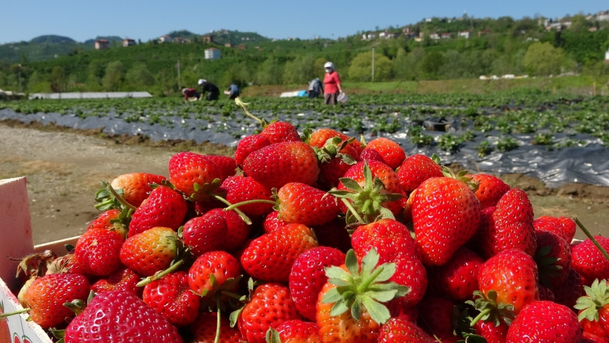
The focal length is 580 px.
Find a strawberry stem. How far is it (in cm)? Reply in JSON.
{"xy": [160, 274], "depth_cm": 25.7}
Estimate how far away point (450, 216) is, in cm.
24.1
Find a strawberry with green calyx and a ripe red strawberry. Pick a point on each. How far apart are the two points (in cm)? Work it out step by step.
Strawberry with green calyx: at (357, 299), depth ≈ 20.3 cm
Ripe red strawberry: at (121, 321), depth ≈ 23.1 cm
Gap across the image ≈ 9.3 cm
Depth gap = 23.1 - 20.3 = 2.8 cm
Total distance = √(gap across the image² + depth gap²) = √(9.3² + 2.8²) = 9.7 cm
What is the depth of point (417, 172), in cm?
29.8
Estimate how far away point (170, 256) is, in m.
0.265
